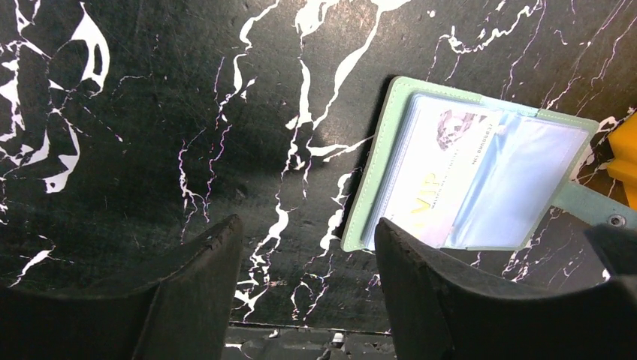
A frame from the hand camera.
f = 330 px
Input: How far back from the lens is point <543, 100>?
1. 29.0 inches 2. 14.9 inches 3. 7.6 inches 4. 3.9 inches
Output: 3. 7.6 inches
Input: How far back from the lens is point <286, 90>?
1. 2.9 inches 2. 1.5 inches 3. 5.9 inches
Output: 3. 5.9 inches
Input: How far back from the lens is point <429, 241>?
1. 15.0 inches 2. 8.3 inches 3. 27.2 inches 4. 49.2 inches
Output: 2. 8.3 inches
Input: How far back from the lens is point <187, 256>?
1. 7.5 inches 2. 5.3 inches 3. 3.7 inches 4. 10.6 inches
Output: 3. 3.7 inches
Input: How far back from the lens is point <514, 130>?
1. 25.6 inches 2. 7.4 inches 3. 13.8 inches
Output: 2. 7.4 inches
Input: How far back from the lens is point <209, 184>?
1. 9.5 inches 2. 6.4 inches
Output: 2. 6.4 inches
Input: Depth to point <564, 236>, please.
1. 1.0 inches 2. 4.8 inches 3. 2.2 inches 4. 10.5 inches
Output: 4. 10.5 inches
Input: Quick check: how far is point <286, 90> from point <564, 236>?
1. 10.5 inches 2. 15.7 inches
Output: 1. 10.5 inches
